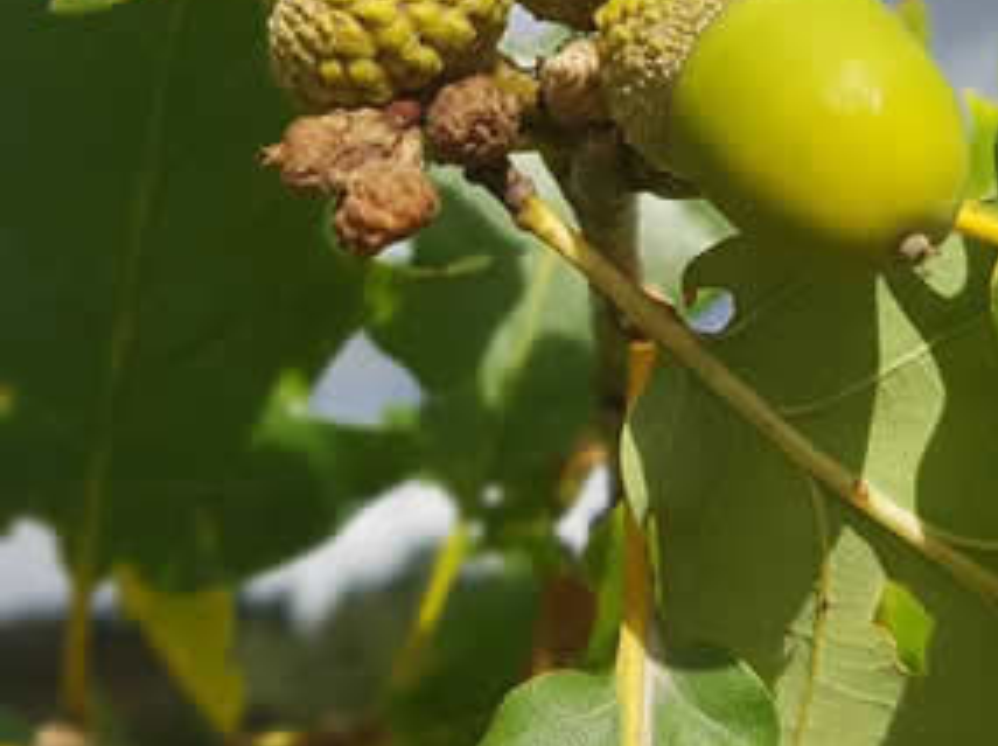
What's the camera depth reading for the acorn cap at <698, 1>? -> 16.0 centimeters
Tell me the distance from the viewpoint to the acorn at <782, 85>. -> 15.1 centimeters
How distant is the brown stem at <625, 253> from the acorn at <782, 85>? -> 2.7 centimeters
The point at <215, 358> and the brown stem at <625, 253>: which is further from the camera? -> the point at <215, 358>
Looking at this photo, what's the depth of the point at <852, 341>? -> 17.3 centimeters
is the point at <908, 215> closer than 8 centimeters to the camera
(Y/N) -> N
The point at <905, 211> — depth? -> 15.2 centimeters
